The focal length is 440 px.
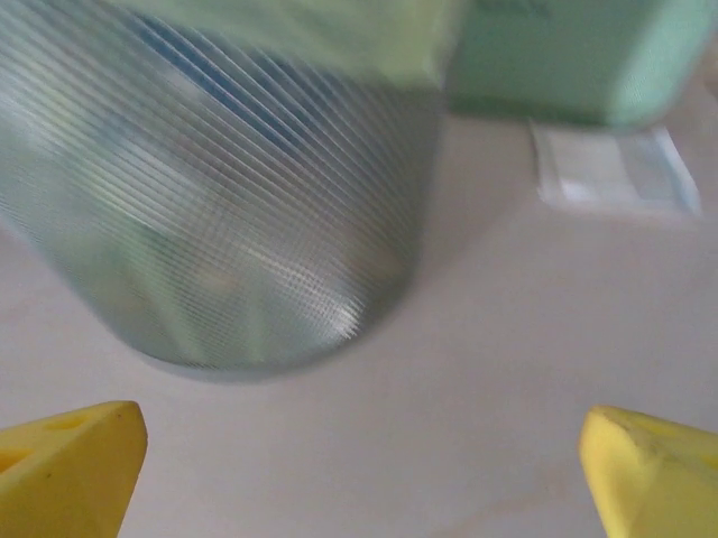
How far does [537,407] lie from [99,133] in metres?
0.208

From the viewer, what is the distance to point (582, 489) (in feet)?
0.608

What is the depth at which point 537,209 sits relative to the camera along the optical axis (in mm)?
300

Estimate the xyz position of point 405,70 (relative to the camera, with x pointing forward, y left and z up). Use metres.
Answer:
(0.128, -0.014, 0.058)

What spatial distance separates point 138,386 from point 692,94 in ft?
1.615

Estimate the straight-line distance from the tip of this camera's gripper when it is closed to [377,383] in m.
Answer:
0.131

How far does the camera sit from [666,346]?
0.744 ft

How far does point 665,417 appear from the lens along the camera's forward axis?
203 millimetres

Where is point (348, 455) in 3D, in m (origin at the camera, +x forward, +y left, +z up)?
(0.200, 0.004, -0.085)

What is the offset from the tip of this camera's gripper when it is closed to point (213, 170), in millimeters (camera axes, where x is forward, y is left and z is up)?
(32, 42, 62)

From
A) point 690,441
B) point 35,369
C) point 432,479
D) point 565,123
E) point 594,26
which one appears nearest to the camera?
point 690,441

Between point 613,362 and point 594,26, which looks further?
point 594,26

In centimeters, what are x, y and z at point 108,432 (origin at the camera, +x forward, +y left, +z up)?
(8.3, 4.7, -3.1)

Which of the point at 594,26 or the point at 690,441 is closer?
the point at 690,441

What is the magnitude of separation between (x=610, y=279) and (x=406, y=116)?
182mm

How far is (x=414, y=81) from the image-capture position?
13.4 centimetres

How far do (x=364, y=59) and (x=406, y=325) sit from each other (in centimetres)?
15.5

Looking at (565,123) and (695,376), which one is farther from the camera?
(565,123)

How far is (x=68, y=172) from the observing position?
12.4 cm

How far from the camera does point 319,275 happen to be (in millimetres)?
182

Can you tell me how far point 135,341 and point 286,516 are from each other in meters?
0.117

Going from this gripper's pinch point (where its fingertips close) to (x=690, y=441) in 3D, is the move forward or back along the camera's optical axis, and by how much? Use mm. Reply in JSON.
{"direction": "back", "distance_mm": 20}

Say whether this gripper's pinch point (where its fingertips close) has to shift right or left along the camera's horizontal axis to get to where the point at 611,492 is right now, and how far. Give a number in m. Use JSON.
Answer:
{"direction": "right", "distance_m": 0.048}

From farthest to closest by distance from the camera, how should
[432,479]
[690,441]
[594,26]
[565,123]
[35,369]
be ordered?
1. [565,123]
2. [594,26]
3. [35,369]
4. [432,479]
5. [690,441]

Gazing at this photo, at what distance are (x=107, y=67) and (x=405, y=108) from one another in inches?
3.34

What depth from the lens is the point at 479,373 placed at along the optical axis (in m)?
0.223

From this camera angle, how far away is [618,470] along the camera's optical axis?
0.082 m
